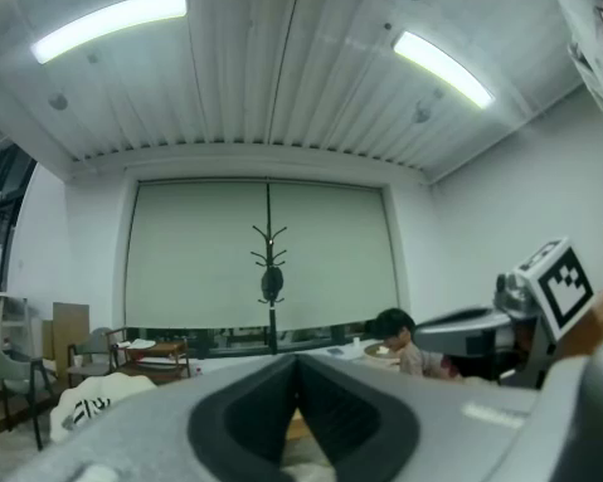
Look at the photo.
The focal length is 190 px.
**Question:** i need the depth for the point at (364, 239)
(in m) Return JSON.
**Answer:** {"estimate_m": 2.50}

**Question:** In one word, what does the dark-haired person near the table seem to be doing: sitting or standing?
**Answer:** Sitting

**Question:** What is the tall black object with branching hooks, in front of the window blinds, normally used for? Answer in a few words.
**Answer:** Hanging coats and bags

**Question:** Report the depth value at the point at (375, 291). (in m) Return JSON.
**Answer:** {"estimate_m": 2.32}

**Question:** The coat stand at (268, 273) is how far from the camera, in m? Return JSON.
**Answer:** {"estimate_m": 1.56}

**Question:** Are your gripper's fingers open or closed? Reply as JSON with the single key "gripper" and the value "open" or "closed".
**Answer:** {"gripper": "closed"}

